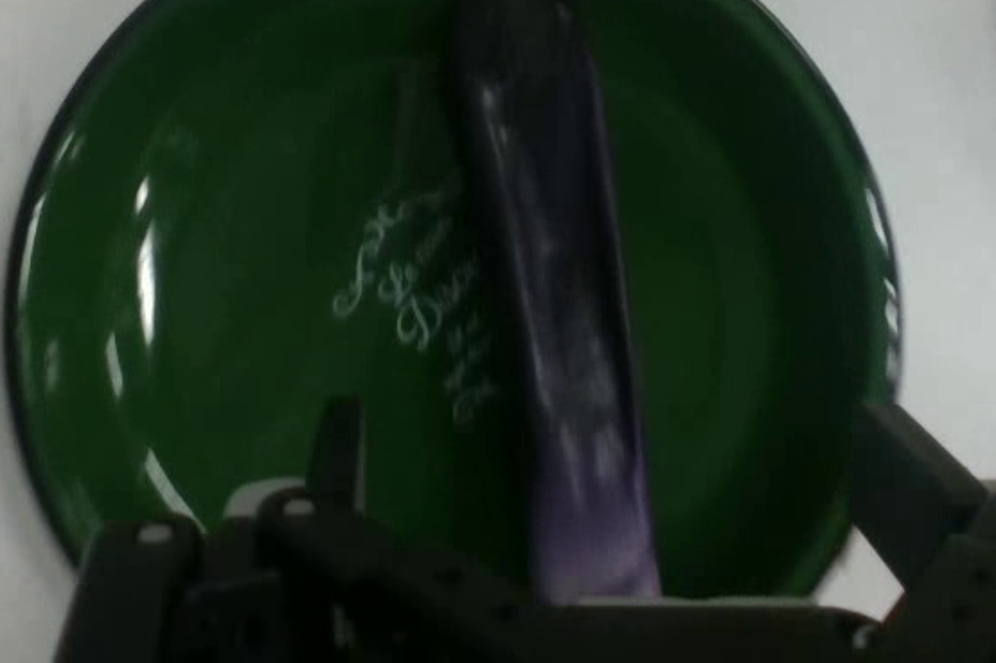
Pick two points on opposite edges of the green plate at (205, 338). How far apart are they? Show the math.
Real size: about 22.5 cm
Edge pixels: (25, 204), (895, 258)
Apparent size = sqrt((895 - 25)^2 + (258 - 204)^2) = 872 px
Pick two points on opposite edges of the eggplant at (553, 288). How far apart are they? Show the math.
Real size: about 3.1 cm
Edge pixels: (507, 296), (622, 277)
Apparent size = sqrt((622 - 507)^2 + (296 - 277)^2) = 117 px
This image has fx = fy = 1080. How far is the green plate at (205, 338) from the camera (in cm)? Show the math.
Depth = focal length * real size / apparent size = 1080 * 22.5 / 872 = 27.9 cm
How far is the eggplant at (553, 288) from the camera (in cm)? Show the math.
Depth = focal length * real size / apparent size = 1080 * 3.1 / 117 = 28.6 cm
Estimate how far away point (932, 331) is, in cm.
31.1
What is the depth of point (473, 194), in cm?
29.3
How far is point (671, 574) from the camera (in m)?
0.28
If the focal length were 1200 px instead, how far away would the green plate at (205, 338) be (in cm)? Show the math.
Depth = focal length * real size / apparent size = 1200 * 22.5 / 872 = 31.0 cm
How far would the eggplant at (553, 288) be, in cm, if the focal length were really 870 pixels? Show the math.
Depth = focal length * real size / apparent size = 870 * 3.1 / 117 = 23.1 cm
